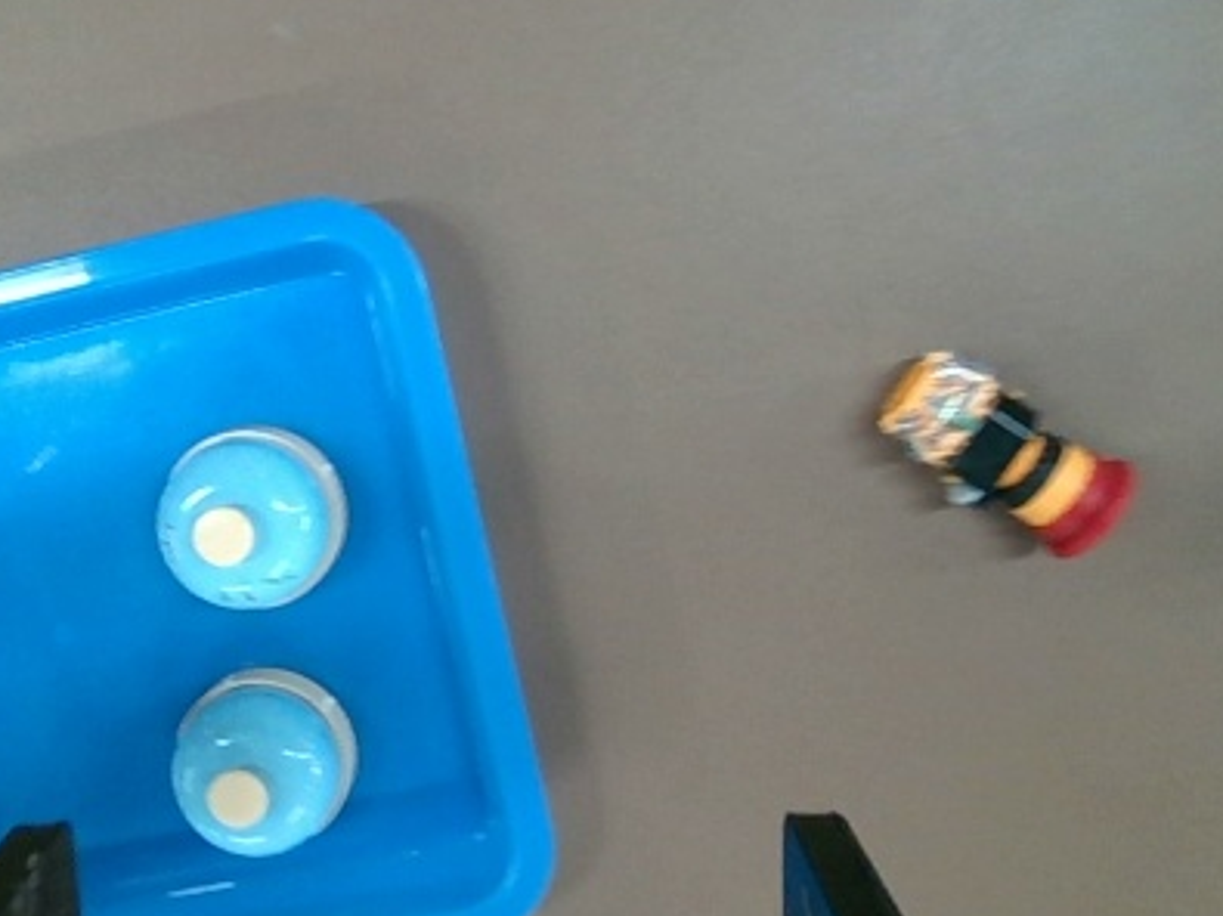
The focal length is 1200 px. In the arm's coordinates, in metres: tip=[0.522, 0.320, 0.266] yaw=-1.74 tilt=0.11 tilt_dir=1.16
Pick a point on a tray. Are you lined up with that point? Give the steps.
Tray: pixel (1, 660)
Spot straight below the gripper: (548, 504)
Offset right in the picture ≈ -0.205 m
Offset up in the picture ≈ -0.059 m
Picture right, in the arm's axes = (cos(yaw), sin(yaw)) = (cos(-1.74), sin(-1.74)) = (-0.168, -0.986)
Picture up, in the arm's axes = (-sin(yaw), cos(yaw)) = (0.986, -0.168)
Move = offset right * picture right + offset up * picture up = -0.205 * (-0.168, -0.986) + (-0.059) * (0.986, -0.168) = (-0.024, 0.212) m
Goal = tip + move = (0.522, 0.320) + (-0.024, 0.212) = (0.498, 0.532) m
Length of the move = sqrt((-0.024)^2 + 0.212^2) = 0.213 m
Lined up (within 0.02 m)? 0.213 >= 0.02, so no
